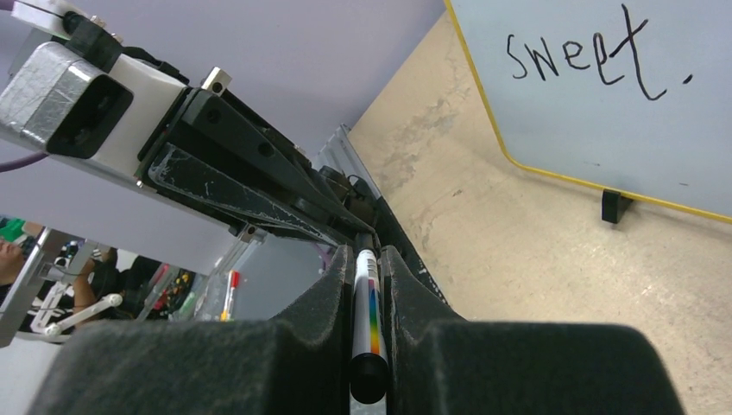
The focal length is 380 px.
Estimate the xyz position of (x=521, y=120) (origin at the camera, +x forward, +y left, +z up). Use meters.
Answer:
(0.355, -0.141, 0.087)

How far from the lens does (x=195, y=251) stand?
93.8 cm

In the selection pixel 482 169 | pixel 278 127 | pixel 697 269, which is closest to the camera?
pixel 697 269

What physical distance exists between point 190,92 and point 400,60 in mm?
608

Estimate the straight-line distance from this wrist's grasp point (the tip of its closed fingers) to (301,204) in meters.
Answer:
0.092

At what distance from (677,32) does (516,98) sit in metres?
0.139

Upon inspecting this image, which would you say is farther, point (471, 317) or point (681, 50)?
point (471, 317)

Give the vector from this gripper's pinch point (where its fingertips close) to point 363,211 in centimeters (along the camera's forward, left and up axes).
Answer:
(40.0, 1.2, 2.8)

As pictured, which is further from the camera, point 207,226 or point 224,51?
point 207,226

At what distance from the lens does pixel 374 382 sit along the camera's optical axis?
86 mm

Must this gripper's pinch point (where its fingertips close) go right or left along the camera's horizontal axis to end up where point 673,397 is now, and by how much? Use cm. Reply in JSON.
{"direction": "right", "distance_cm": 2.7}

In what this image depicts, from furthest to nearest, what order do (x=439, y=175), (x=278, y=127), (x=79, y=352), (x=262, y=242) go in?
1. (x=262, y=242)
2. (x=278, y=127)
3. (x=439, y=175)
4. (x=79, y=352)

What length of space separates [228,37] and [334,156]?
0.282 meters

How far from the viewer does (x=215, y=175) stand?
0.673 ft

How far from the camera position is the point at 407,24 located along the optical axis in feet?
2.309

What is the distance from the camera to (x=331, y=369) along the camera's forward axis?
0.227 feet

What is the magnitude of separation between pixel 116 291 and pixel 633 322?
1.905m

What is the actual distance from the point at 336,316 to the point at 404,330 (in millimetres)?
18

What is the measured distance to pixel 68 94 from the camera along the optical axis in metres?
0.153

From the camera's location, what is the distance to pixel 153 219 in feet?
2.773

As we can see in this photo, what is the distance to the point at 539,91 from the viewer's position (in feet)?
1.028

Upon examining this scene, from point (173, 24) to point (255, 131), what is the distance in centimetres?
52.7

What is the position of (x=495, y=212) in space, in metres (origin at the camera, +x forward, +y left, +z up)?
(0.432, -0.141, 0.001)

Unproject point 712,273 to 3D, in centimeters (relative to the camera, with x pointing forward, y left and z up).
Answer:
(27.2, -24.9, -4.5)

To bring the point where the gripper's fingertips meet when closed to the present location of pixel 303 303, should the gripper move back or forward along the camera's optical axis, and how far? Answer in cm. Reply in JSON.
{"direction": "back", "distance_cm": 5.8}

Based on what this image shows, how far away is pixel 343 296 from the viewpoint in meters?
0.096

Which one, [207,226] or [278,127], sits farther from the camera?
[207,226]
